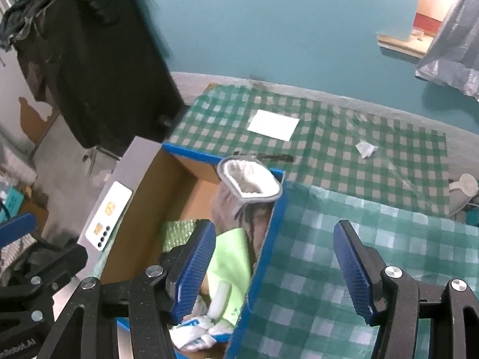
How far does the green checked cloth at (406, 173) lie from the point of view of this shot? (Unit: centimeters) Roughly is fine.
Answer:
approximately 80 centimeters
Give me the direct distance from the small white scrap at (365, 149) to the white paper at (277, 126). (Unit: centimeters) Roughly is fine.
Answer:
approximately 36 centimeters
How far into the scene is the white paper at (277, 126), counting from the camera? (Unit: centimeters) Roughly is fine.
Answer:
approximately 96 centimeters
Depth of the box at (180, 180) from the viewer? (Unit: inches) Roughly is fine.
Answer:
approximately 18 inches
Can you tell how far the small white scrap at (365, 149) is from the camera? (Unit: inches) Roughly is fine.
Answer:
approximately 34 inches
